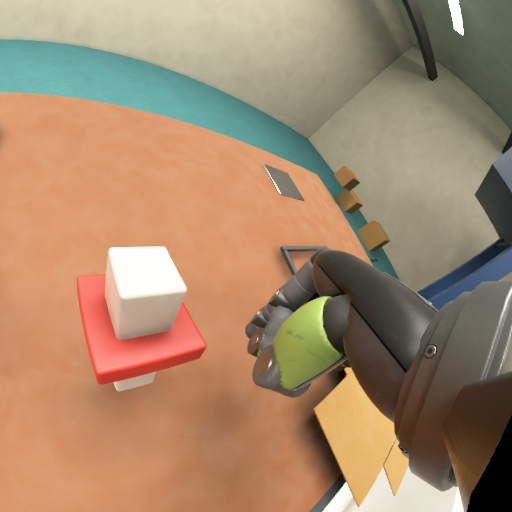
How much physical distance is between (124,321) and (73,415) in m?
0.130

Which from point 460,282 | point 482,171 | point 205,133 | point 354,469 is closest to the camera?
point 354,469

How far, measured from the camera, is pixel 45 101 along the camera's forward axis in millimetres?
210

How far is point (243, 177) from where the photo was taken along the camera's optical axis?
1.459ft

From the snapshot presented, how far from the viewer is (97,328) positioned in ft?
0.270

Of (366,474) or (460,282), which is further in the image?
(460,282)

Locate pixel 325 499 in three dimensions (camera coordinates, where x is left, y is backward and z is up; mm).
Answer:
(-88, -174, -310)

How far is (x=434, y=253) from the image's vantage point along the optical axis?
3.873 metres

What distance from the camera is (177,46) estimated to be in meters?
2.574

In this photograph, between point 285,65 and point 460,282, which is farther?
point 285,65

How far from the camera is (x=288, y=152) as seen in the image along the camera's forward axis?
12.598 feet

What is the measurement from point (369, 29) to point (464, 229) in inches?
184.51

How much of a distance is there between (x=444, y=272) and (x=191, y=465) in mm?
5294

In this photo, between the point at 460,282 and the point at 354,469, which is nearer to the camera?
the point at 354,469

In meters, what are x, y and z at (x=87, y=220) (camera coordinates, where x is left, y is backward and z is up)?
(0.175, -0.199, 0.037)

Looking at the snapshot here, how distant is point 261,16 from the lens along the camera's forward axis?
2.477 metres

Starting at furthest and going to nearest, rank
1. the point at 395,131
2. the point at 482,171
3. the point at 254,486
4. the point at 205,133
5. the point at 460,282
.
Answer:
the point at 395,131
the point at 482,171
the point at 460,282
the point at 205,133
the point at 254,486

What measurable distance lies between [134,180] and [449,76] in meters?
6.679

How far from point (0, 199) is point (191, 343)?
0.823 ft

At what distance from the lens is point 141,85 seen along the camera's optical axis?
6.887 ft

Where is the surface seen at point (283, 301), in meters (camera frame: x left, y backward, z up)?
(-0.018, -0.148, -0.029)

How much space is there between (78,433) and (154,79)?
365.4cm

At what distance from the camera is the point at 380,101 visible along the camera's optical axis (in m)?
4.320
